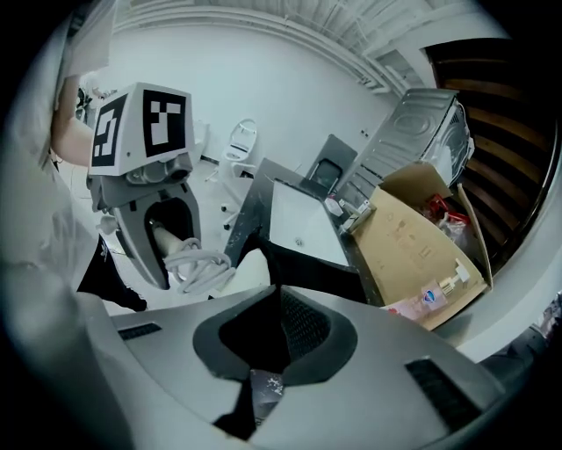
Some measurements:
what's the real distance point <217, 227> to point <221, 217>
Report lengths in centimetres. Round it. 16
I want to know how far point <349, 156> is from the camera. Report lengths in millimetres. 2021
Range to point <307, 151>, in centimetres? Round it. 207
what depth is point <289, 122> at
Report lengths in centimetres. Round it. 180
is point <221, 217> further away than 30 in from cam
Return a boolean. True
